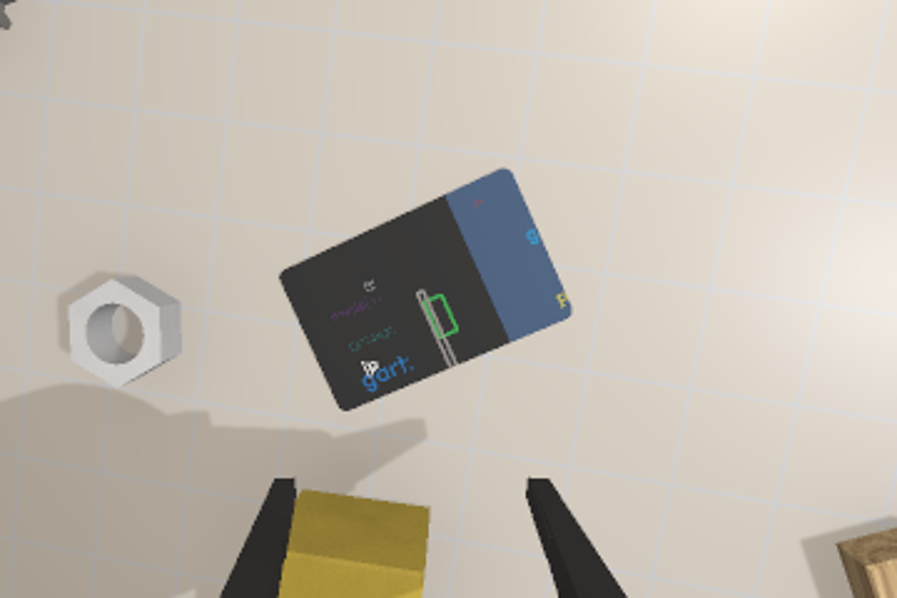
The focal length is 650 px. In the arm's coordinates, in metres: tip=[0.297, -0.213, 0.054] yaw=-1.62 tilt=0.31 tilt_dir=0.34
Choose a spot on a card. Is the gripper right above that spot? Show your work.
Card: at (427, 290)
Where the gripper would land: (420, 431)
Gap right in the picture ~ 0.002 m
Gap up in the picture ~ 0.049 m
Picture right, in the arm's axes = (cos(yaw), sin(yaw)) = (cos(-1.62), sin(-1.62)) = (-0.049, -0.999)
Picture up, in the arm's axes = (-sin(yaw), cos(yaw)) = (0.999, -0.049)
Move = gap right * picture right + gap up * picture up = 0.002 * (-0.049, -0.999) + 0.049 * (0.999, -0.049) = (0.049, -0.004) m
New position = tip + move = (0.297, -0.213) + (0.049, -0.004) = (0.346, -0.217) m
Distance to move = sqrt(0.049**2 + (-0.004)**2) = 0.049 m
Lined up (within 0.02 m)? 0.049 >= 0.02, so no
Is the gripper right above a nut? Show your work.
Nut: at (100, 335)
Where the gripper would land: (420, 431)
Gap right in the picture ~ -0.112 m
Gap up in the picture ~ 0.034 m
Picture right, in the arm's axes = (cos(yaw), sin(yaw)) = (cos(-1.62), sin(-1.62)) = (-0.049, -0.999)
Picture up, in the arm's axes = (-sin(yaw), cos(yaw)) = (0.999, -0.049)
Move = gap right * picture right + gap up * picture up = -0.112 * (-0.049, -0.999) + 0.034 * (0.999, -0.049) = (0.039, 0.110) m
New position = tip + move = (0.297, -0.213) + (0.039, 0.110) = (0.336, -0.103) m
Distance to move = sqrt(0.039**2 + 0.110**2) = 0.117 m
Lined up (within 0.02 m)? 0.117 >= 0.02, so no
